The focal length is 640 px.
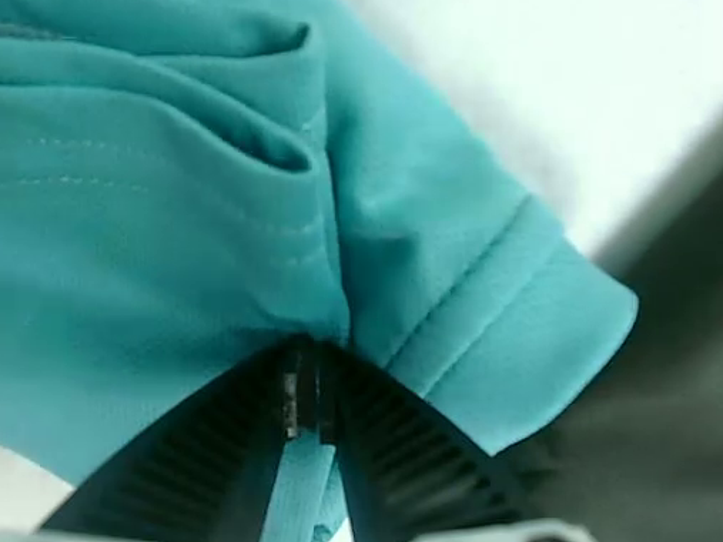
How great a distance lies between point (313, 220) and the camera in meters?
0.114

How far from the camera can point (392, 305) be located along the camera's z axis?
0.390 feet

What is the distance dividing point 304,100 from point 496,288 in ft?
0.156

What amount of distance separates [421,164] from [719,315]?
6.0 cm

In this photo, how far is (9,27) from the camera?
11.0cm

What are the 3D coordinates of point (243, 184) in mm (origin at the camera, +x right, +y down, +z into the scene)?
(-21, -15, 114)

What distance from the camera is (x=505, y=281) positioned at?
116 mm

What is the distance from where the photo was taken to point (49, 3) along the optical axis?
0.108 meters

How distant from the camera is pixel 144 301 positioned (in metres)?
0.127

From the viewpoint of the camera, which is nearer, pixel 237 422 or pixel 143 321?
pixel 237 422

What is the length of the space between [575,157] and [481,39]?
29 mm

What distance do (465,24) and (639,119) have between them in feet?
0.122

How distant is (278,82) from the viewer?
10.9 cm

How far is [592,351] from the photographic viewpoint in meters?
0.119

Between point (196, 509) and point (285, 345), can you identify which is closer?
point (196, 509)

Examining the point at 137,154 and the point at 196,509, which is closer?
the point at 196,509

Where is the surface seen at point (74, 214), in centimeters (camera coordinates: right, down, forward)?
(-5.4, -1.1, 12.1)

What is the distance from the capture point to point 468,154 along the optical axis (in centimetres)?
11.5

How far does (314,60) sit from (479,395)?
0.219 feet

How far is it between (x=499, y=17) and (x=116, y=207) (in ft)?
0.256

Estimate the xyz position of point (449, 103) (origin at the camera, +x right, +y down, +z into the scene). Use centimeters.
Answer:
(1.6, -3.1, 12.0)
